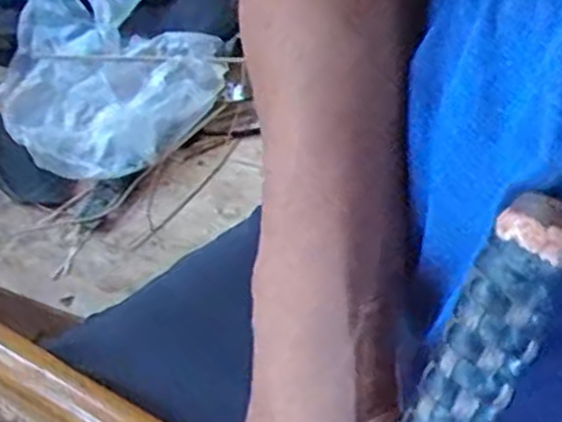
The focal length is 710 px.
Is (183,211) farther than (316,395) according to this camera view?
Yes

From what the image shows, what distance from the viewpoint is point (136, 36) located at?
2.023ft

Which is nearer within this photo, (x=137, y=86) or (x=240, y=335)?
(x=240, y=335)

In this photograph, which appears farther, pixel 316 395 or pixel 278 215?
pixel 278 215

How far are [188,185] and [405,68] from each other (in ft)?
1.044

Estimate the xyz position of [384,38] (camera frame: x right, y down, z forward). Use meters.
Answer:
(0.042, -0.070, 0.290)

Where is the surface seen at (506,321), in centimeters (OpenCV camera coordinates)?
(6.7, 3.3, 21.1)

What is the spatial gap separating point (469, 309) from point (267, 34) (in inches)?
5.59

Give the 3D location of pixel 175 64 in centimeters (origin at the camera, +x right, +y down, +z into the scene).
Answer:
(-8.8, -12.2, 59.8)

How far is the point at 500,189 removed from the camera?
0.762 ft

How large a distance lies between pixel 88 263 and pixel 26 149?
0.113 m

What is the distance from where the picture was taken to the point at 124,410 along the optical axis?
371 millimetres

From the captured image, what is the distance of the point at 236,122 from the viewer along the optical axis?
61.0 centimetres

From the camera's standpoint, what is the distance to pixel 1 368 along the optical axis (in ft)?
1.291

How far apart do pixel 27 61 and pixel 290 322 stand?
46.4cm

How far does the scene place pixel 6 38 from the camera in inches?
25.95

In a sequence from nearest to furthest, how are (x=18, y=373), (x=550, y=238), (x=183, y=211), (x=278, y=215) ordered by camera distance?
(x=550, y=238) → (x=278, y=215) → (x=18, y=373) → (x=183, y=211)

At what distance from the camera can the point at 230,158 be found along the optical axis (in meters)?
0.588

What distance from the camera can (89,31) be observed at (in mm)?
616

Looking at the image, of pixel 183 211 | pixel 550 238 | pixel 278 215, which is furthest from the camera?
pixel 183 211

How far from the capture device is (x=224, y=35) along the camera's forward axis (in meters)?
0.632

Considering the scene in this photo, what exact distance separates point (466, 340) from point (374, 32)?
0.135 metres

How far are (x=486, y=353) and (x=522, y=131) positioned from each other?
72 millimetres
